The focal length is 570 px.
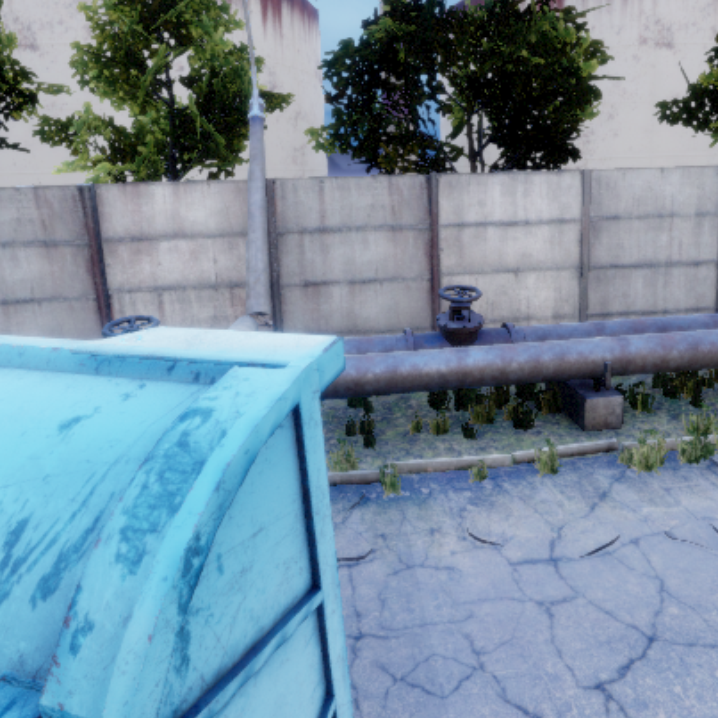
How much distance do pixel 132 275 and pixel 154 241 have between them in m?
0.70

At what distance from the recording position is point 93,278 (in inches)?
396

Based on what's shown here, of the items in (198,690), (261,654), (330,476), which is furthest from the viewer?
(330,476)

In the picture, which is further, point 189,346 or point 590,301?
point 590,301

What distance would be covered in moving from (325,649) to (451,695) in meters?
1.89

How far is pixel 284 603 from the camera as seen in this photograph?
2.60 meters

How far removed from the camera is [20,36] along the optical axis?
6351 cm

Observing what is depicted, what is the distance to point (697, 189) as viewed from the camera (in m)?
10.1

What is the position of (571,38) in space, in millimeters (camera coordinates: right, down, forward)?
(4991, -7549, 12119)

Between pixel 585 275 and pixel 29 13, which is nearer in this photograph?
pixel 585 275

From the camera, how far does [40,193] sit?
9.55 m

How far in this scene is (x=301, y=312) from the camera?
413 inches

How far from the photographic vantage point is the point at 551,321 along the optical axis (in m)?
10.8

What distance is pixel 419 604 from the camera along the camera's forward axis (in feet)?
17.2

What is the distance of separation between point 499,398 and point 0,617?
765cm

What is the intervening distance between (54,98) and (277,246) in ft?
230

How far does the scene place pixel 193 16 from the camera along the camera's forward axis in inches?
580

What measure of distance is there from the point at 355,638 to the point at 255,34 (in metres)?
80.7

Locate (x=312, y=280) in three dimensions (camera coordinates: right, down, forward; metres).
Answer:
(-0.80, -1.47, 10.33)

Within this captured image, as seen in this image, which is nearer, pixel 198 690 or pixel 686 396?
pixel 198 690

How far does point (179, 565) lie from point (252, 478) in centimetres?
46

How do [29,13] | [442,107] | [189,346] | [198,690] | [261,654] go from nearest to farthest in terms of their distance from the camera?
[198,690] → [261,654] → [189,346] → [442,107] → [29,13]

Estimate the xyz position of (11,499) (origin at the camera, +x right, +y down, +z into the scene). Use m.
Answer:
(-1.31, 0.51, 2.42)
